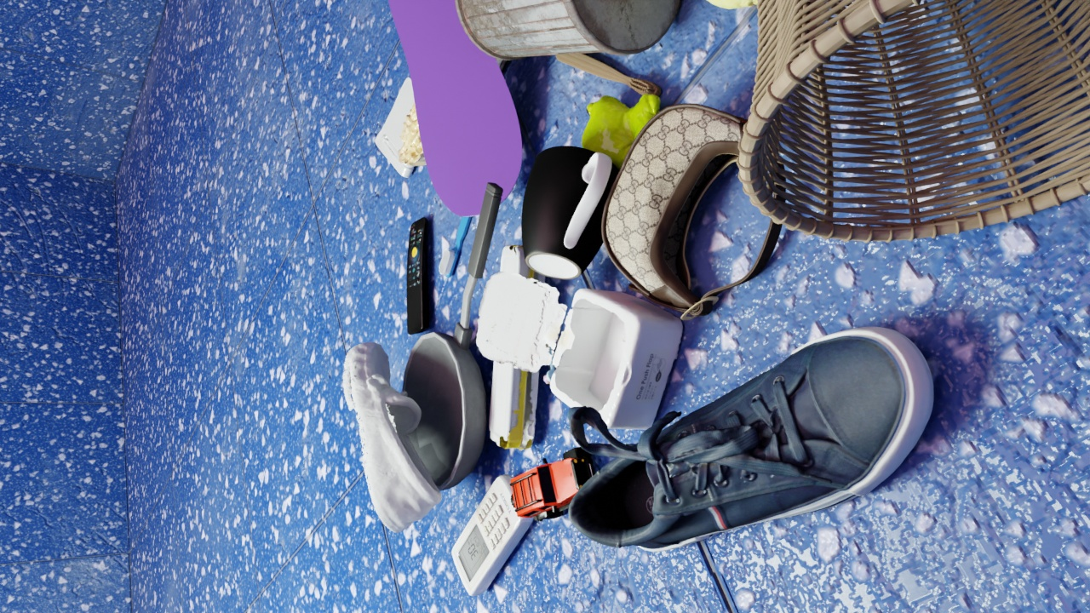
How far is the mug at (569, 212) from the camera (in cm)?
69.0
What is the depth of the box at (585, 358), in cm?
70.5
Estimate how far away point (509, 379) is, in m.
0.782
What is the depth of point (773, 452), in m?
0.486
